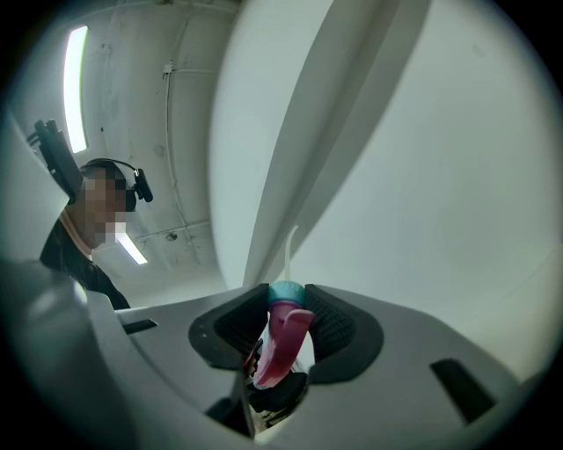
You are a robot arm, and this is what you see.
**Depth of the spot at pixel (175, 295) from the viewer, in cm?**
235.5 centimetres

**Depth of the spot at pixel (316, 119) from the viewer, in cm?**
34.3 centimetres

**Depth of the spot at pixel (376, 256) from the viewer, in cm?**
34.2 centimetres

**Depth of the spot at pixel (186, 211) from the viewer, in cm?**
196.5 centimetres

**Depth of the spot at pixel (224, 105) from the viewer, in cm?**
68.1 centimetres

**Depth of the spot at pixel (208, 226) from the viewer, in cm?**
246.2 centimetres

